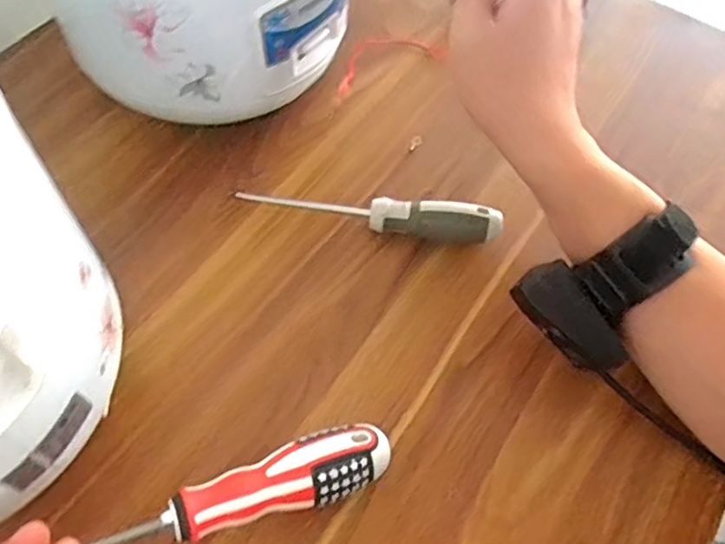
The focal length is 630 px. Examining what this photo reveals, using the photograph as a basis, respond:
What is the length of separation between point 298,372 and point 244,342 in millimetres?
39

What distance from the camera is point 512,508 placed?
345mm

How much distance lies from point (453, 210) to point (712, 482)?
220 millimetres

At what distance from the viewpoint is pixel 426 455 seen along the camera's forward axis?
1.161ft

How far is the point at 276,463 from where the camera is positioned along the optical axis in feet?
1.033

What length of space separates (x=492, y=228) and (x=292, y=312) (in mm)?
142

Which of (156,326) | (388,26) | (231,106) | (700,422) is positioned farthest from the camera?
(388,26)

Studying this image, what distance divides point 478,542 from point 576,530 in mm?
55

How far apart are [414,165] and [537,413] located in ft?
0.717

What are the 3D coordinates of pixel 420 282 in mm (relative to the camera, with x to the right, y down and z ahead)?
(38, 7, 412)

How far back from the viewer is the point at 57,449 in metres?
0.299

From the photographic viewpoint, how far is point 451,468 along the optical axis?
352mm

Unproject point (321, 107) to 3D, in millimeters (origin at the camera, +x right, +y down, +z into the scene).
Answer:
(-32, -127, 484)

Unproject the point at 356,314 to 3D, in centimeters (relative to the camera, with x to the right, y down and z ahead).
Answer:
(-0.4, 2.7, 39.9)

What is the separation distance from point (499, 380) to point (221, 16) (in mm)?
273

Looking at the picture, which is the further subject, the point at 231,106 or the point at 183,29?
the point at 231,106

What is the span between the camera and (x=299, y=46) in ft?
1.383

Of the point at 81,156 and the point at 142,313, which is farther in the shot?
the point at 81,156

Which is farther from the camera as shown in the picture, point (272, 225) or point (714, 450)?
point (272, 225)

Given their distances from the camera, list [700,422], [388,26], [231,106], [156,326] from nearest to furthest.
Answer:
1. [700,422]
2. [156,326]
3. [231,106]
4. [388,26]

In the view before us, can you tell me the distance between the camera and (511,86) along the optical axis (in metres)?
0.345

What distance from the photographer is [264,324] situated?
0.392 metres

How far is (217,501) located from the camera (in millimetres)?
298
